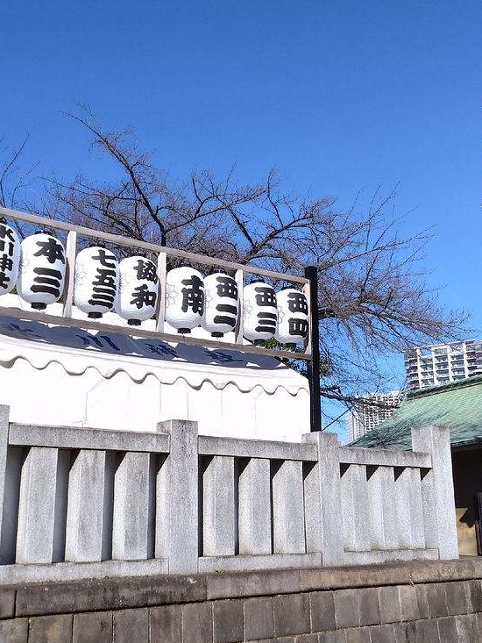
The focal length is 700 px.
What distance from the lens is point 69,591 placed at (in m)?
5.22

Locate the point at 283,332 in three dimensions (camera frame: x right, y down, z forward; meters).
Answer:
(0.63, 0.17, 10.37)

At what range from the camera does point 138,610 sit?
18.1ft

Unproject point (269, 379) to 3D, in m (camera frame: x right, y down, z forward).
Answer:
(0.41, 0.82, 9.95)

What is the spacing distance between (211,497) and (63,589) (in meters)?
1.63

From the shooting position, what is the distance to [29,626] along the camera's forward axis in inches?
198

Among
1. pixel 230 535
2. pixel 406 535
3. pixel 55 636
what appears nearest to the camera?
pixel 55 636

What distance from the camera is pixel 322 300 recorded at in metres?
15.8

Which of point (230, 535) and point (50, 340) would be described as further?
point (50, 340)

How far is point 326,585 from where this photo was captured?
6677mm

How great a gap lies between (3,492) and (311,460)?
309cm

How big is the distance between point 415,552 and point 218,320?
4003mm

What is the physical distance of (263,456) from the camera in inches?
266

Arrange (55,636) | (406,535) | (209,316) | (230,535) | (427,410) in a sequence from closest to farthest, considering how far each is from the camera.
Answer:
(55,636)
(230,535)
(406,535)
(209,316)
(427,410)

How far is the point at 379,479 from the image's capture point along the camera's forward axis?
25.3ft

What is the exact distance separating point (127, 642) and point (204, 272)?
1117cm

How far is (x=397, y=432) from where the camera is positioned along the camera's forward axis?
63.4ft

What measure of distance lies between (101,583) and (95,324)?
12.7 feet

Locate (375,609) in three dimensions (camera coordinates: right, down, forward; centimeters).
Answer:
(134, 287, 697)

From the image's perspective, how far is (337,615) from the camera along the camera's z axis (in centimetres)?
668

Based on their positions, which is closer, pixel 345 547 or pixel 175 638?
pixel 175 638

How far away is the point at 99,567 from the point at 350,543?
9.49 ft

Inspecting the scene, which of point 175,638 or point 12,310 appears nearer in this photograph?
point 175,638
